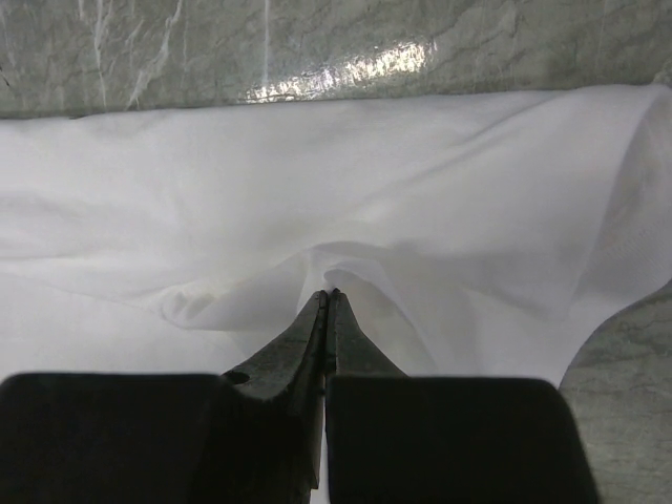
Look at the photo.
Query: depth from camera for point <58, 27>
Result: 223 mm
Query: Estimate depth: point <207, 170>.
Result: 213 mm
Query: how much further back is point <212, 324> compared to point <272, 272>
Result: 35 mm
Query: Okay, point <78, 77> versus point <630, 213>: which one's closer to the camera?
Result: point <630, 213>
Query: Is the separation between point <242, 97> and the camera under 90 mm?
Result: no
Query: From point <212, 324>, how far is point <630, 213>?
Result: 222 mm
